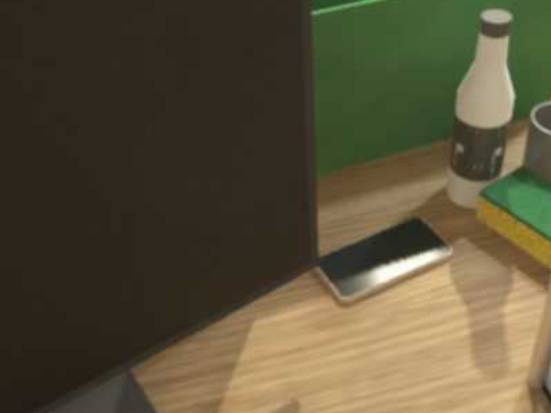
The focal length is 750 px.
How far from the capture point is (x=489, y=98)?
771 millimetres

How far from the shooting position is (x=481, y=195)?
827mm

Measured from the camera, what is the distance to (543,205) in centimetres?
80.4

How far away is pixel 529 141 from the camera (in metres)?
0.85

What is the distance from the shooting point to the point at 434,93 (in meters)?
0.91

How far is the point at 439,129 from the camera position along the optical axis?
952 mm

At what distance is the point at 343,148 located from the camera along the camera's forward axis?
91.6cm

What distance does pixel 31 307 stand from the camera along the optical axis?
0.53 metres

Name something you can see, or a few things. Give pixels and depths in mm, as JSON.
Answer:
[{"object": "bottle", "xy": [482, 115], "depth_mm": 781}, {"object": "phone", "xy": [381, 258], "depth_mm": 803}]
